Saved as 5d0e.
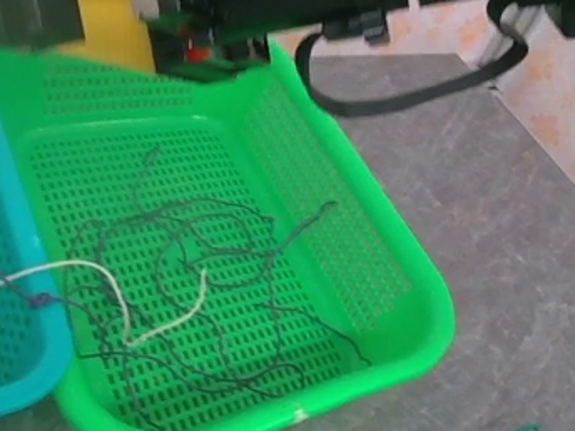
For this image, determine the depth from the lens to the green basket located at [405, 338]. 18.2 inches
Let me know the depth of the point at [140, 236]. 20.8 inches
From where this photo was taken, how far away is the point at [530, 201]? 28.8 inches
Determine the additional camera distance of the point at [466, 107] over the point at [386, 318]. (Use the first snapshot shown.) 13.1 inches
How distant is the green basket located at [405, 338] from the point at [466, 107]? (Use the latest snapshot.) 17.6 inches
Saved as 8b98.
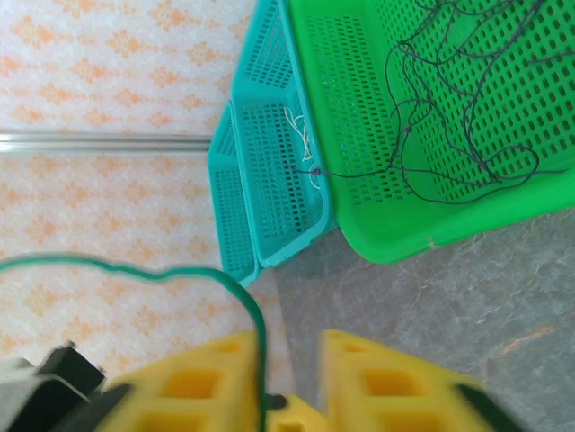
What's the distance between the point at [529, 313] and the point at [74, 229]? 30.8 inches
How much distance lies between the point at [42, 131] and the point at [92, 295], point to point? 14.2 inches
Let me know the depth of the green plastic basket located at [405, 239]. 10.9 inches
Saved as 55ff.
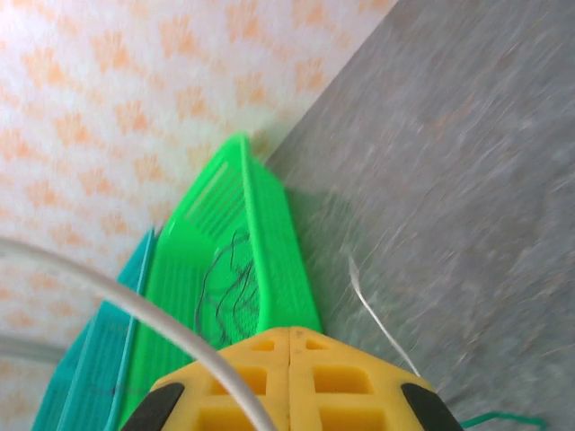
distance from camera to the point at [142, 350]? 17.0 inches
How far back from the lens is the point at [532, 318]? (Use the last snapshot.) 8.1 inches
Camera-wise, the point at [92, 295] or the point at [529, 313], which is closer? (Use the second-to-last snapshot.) the point at [529, 313]
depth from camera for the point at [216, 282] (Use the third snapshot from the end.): 20.4 inches
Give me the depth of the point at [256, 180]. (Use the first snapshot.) 23.8 inches
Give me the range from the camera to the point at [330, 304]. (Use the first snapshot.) 21.1 inches
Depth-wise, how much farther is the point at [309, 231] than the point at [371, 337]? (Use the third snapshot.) 5.3 inches
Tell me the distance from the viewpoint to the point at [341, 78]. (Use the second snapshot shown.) 15.7 inches
